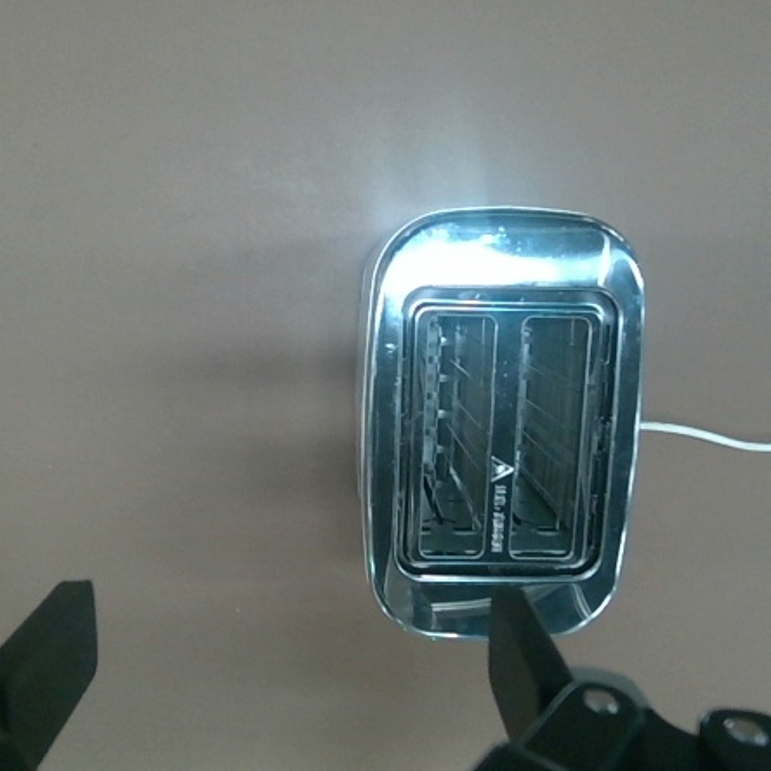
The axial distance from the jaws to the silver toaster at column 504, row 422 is 0.218 metres.
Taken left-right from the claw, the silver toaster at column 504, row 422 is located 0.104 metres to the right.
